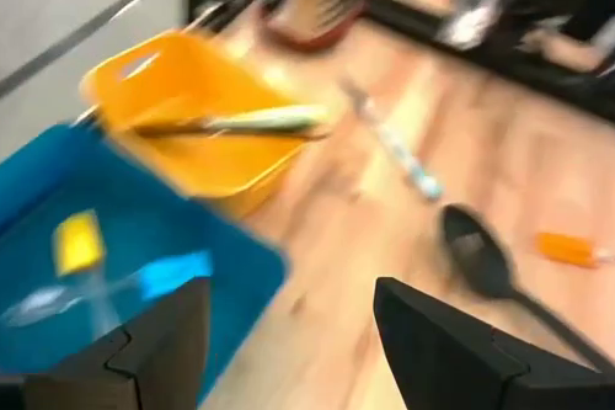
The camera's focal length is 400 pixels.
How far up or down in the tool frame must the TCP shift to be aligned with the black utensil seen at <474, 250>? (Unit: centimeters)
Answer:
You'd move 10.9 cm down.
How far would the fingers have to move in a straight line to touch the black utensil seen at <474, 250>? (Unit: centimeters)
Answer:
It's 36.4 cm.
